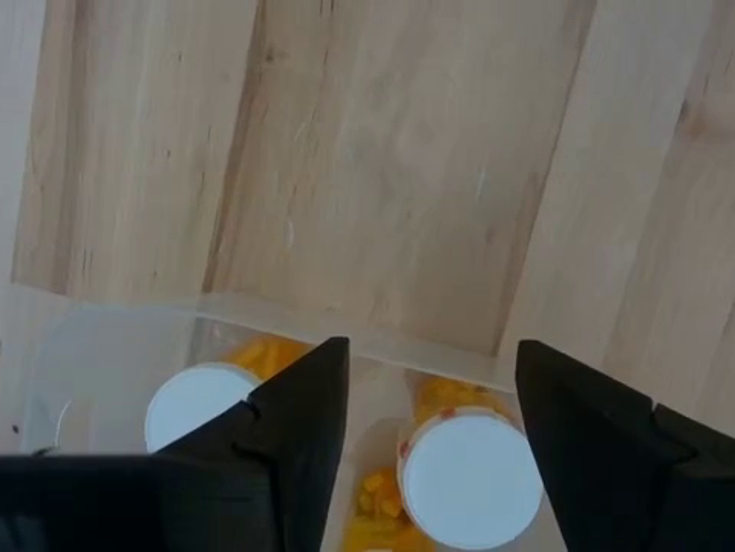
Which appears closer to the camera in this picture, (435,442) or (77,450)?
(435,442)

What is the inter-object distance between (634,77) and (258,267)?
0.598ft

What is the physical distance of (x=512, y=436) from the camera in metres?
0.153

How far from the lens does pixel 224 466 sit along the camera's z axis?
5.1 centimetres

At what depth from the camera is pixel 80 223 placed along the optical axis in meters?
0.236

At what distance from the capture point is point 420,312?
0.223 metres

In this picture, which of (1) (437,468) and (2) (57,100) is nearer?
(1) (437,468)

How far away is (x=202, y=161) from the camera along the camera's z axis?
0.741 feet

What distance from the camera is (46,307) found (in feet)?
0.797

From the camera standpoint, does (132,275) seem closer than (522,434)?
No

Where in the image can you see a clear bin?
(103, 345)

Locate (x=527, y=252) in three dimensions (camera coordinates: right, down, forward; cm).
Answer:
(7.1, -1.0, 21.5)

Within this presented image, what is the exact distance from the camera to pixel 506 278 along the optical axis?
21.7 cm

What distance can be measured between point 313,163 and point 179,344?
0.345 feet

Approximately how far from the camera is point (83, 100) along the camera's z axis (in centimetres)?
22.9

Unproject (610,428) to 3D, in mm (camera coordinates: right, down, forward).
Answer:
(34, 21, 67)

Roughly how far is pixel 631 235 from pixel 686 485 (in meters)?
0.180

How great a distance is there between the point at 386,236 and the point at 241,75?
94 millimetres
